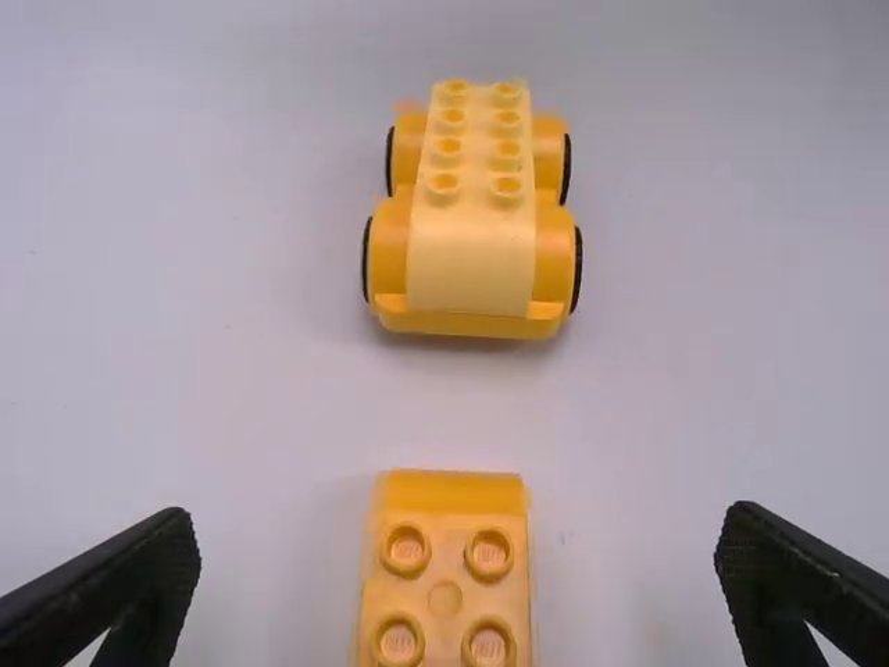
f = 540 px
by how far is the car at (472, 214) above or below the gripper axis in the wrist cam image
[millimeters]
Answer:
up by 40
how far is the studded block at (445, 591) off the gripper line vertically in the hand cam
[millimeters]
Answer:
down by 11
Estimate how far the car at (472, 214) sits to the left or right of the gripper tips. [millimeters]
Answer:
right by 4
With 30 millimetres more along my pointing direction, would I still be short of the car at (472, 214)? Answer yes or no.
Answer:
Yes
